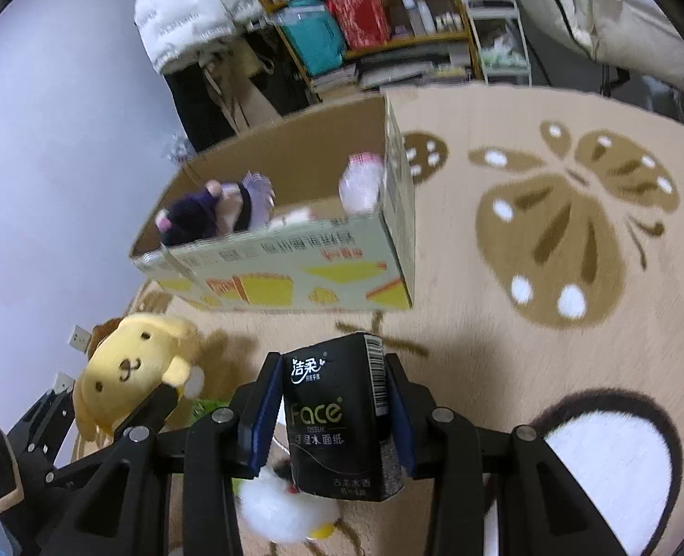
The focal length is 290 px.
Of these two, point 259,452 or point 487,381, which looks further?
point 487,381

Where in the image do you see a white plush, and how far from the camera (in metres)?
(282, 505), 0.122 metres

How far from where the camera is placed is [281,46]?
0.925 metres

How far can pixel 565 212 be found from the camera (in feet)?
0.660

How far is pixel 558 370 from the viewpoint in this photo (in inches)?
5.80

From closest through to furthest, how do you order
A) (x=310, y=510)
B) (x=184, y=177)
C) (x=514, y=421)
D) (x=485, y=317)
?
(x=310, y=510)
(x=514, y=421)
(x=485, y=317)
(x=184, y=177)

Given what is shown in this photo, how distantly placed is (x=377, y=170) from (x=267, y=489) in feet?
0.822

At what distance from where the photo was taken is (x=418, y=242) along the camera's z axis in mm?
245

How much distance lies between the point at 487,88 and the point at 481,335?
17.60 inches

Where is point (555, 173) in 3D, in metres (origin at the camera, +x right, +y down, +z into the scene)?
(0.224, -0.111, 0.226)

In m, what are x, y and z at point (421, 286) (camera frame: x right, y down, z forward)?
(0.063, 0.006, 0.223)

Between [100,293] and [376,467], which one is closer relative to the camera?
[376,467]

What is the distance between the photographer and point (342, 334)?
228 mm

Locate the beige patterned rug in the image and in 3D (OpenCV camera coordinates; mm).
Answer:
[567,239], at (194, -35, 190)

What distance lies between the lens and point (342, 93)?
99.3 cm

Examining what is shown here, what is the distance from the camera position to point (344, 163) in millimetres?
270

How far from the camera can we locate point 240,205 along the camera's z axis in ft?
0.712

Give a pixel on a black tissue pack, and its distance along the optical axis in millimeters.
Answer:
(338, 421), 92 millimeters

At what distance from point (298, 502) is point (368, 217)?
0.161m

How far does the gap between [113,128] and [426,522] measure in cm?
139.0
